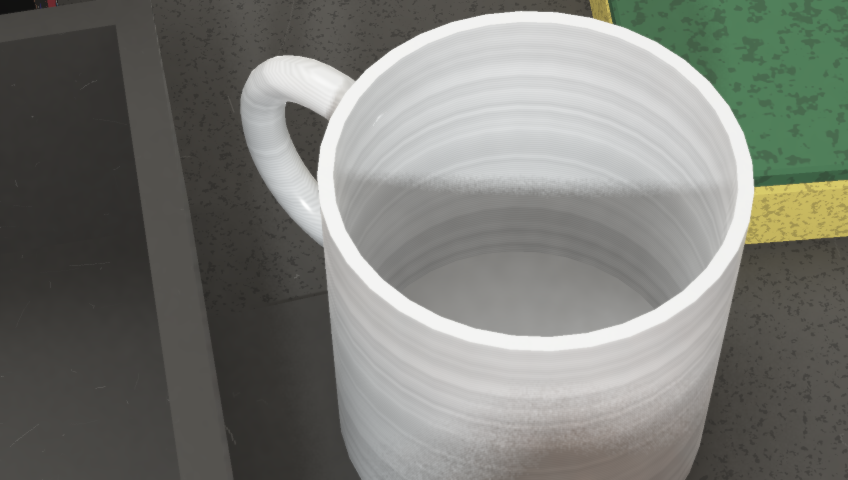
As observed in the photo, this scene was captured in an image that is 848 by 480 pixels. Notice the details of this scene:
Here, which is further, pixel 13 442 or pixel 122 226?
pixel 122 226

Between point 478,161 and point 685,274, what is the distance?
53mm

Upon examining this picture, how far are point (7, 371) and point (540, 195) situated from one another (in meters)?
0.130

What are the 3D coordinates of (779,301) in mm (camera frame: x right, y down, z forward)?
(85, 15, 432)

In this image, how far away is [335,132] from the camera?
1.159 feet

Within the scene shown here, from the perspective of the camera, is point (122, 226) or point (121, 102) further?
point (122, 226)

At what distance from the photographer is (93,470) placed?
40.2 cm

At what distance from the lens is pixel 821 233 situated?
1.440 feet

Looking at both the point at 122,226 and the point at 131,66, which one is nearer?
the point at 131,66

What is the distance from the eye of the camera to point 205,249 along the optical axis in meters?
0.443

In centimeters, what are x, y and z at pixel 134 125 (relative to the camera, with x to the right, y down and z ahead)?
(-5.9, -2.3, 36.8)

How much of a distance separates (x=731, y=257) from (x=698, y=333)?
17 mm

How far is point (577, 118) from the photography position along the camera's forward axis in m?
0.392

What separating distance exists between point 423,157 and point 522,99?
0.083 feet

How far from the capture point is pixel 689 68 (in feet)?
1.189

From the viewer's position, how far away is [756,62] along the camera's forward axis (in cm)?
43.8

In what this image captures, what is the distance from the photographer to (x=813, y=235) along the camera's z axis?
43.9 cm

